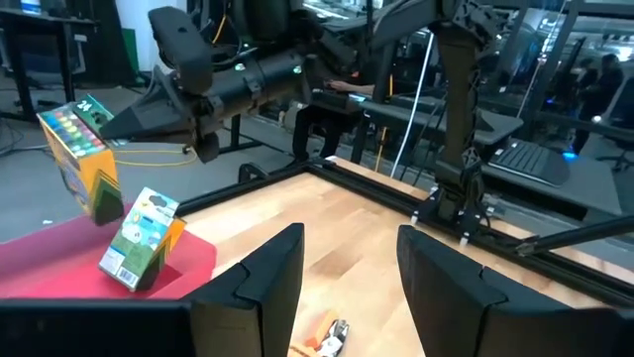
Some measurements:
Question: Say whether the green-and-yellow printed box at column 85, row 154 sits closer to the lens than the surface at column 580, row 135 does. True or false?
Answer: true

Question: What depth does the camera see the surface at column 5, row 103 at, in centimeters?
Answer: 299.1 cm

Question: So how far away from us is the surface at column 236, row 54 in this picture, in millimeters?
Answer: 322 mm

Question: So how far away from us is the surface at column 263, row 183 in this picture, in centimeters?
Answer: 74.2 cm

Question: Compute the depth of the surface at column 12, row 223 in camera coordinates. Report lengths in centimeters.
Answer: 182.5 cm

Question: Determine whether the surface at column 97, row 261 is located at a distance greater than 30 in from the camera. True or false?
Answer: false

